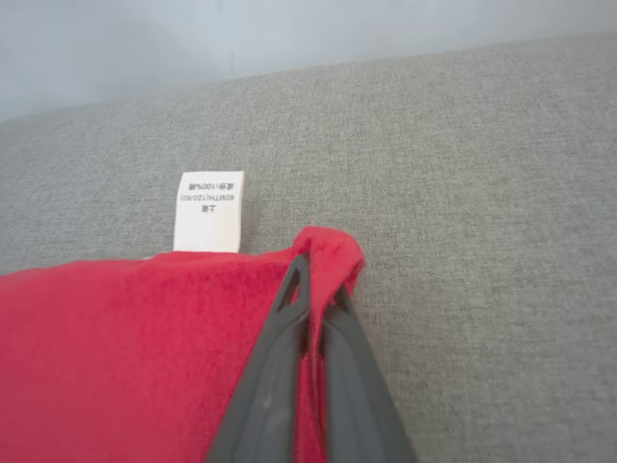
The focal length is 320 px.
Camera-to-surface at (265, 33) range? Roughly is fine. 316 millimeters
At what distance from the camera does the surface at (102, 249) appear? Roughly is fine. 146 millimeters
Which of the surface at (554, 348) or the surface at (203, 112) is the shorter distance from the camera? the surface at (554, 348)
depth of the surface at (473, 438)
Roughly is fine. 82 millimeters
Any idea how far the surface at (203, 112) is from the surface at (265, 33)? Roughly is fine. 172 millimeters
